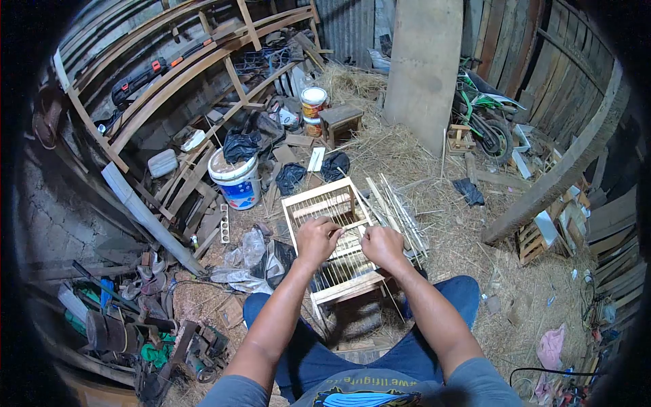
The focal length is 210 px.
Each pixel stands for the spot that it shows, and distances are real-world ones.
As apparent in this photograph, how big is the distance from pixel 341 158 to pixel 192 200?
1.07 m

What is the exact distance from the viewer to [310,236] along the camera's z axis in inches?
18.48

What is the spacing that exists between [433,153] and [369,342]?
1.32m

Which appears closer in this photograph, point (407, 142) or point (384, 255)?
point (384, 255)

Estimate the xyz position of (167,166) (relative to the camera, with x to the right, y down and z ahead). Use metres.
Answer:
(-0.900, -0.232, 0.853)

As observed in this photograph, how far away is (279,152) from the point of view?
1.49 metres

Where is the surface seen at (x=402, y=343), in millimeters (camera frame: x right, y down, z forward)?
(208, 402, 511)

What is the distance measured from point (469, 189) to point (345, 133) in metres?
0.97

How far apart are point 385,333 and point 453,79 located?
5.145ft

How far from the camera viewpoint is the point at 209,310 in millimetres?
870

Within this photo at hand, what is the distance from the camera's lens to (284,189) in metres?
1.31

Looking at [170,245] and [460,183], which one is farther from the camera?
[460,183]

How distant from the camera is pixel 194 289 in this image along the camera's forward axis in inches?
36.76

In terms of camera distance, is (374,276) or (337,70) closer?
(374,276)

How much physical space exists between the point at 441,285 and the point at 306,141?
1.38 m

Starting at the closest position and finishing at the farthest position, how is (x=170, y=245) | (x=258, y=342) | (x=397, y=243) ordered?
(x=258, y=342) → (x=397, y=243) → (x=170, y=245)

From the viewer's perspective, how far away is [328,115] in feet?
4.36

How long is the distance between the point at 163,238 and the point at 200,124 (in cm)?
118.7

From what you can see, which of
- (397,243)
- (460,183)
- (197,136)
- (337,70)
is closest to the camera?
(397,243)

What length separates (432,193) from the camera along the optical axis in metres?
1.21

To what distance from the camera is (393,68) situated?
1193 mm

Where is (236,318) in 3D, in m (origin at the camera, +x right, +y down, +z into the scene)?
(-0.505, 0.571, 0.898)

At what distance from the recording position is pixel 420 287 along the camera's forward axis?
38.2cm
